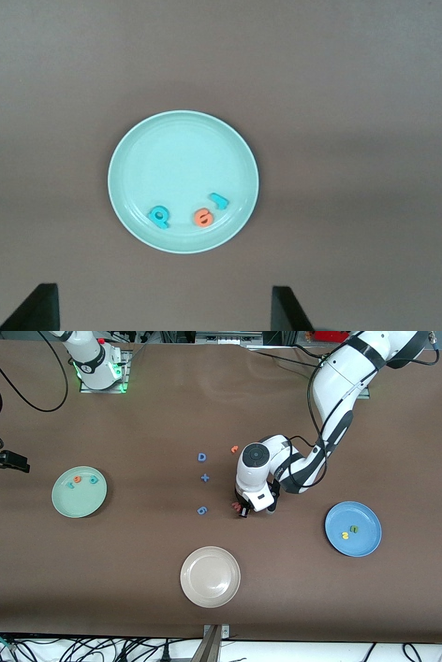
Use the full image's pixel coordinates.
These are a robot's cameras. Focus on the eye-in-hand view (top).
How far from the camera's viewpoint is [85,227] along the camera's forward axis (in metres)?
0.509

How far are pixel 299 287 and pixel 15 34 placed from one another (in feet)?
1.719

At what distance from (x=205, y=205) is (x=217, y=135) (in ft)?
0.331

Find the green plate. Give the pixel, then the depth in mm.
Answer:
(171, 155), 482 mm

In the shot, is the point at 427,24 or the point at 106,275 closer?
the point at 427,24

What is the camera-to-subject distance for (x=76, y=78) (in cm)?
45.4

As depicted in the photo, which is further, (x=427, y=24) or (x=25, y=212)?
(x=25, y=212)

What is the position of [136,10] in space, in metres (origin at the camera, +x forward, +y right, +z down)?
(0.436, -0.104, -0.191)

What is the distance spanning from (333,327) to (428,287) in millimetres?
149

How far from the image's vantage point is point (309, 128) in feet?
1.592

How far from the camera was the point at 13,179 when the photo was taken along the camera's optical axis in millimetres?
485

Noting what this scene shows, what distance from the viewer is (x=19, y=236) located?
509 mm

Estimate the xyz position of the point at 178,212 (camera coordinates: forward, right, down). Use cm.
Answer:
(50.4, -6.0, 6.5)

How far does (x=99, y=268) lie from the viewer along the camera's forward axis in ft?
1.730

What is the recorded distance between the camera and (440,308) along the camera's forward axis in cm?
56.5

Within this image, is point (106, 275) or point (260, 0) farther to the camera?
point (106, 275)

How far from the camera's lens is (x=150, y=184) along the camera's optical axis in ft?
1.614

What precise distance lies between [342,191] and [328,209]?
0.102 ft
